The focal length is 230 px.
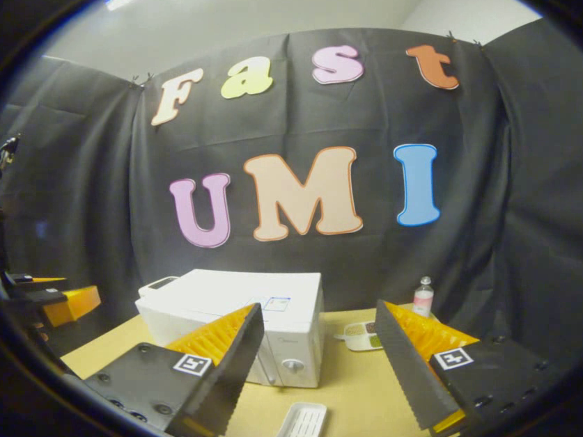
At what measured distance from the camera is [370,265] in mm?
692

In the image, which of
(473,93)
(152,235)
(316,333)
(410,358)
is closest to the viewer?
(410,358)

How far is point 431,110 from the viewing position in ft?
1.90

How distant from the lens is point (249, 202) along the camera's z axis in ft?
2.42

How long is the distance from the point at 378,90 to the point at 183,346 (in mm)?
859

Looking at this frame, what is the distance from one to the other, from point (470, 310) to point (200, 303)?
99.3cm

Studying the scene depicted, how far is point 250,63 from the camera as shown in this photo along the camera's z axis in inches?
26.51

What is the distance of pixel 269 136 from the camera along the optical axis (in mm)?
695

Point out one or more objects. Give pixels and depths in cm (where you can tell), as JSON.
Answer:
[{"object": "ribbed white tray", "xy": [302, 424]}, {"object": "small bottle", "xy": [423, 296], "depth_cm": 52.9}, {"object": "microwave", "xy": [231, 305], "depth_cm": 43.1}, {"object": "knob", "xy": [292, 365], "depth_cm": 32.9}]

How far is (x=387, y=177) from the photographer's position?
64.4 cm

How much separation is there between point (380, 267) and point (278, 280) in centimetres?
35.7

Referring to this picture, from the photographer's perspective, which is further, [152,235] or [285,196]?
[152,235]

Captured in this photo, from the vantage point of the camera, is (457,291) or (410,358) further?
(457,291)

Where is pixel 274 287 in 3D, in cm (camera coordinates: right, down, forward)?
(-4.5, 19.1, 51.5)

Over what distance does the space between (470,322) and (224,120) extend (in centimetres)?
138.0

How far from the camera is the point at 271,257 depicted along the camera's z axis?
748mm

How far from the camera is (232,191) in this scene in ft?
2.44

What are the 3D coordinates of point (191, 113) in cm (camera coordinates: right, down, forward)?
(-41.9, -47.4, 73.4)
